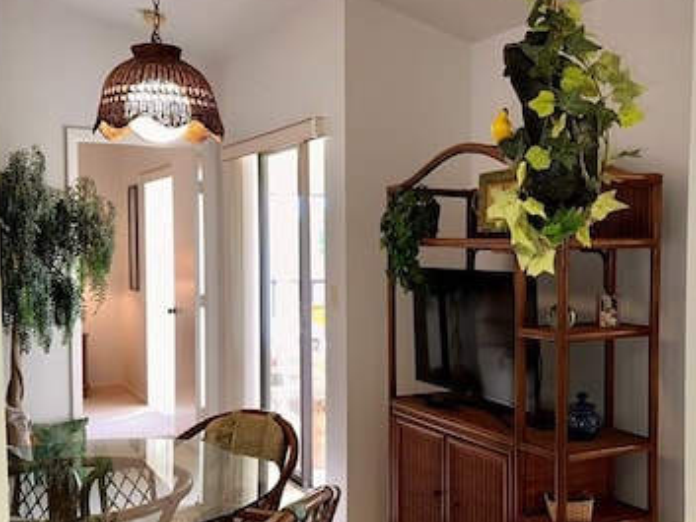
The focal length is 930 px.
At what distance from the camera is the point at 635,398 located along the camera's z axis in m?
3.52

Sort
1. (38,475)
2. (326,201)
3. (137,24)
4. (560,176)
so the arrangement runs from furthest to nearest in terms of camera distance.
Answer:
(137,24), (326,201), (38,475), (560,176)

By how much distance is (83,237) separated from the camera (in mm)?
5375

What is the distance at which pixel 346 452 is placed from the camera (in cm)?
442

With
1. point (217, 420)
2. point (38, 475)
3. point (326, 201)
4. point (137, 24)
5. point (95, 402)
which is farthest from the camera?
point (95, 402)

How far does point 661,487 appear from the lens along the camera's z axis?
339 cm

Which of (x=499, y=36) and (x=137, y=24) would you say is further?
(x=137, y=24)

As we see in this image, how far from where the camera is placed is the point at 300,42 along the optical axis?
4873 mm

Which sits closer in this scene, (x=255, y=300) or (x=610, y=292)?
(x=610, y=292)

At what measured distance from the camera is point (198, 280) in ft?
21.3

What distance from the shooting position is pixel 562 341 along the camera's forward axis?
10.2 feet

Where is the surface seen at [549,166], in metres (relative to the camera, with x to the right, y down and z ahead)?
(0.25, -0.12, 1.16)

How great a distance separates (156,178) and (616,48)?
15.7ft

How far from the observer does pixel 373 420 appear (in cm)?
447

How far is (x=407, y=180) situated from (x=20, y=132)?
2622mm

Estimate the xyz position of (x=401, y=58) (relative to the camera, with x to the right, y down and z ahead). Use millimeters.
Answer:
(255, -955, 4443)

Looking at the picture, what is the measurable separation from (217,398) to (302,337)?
142cm

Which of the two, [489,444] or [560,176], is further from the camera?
[489,444]

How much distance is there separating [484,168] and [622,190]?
4.20ft

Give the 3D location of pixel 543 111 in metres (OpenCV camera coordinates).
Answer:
(0.24, -0.19, 1.16)

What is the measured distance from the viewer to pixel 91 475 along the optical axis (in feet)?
10.0

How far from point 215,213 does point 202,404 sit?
1.31 metres

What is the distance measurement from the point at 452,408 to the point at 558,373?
88 centimetres
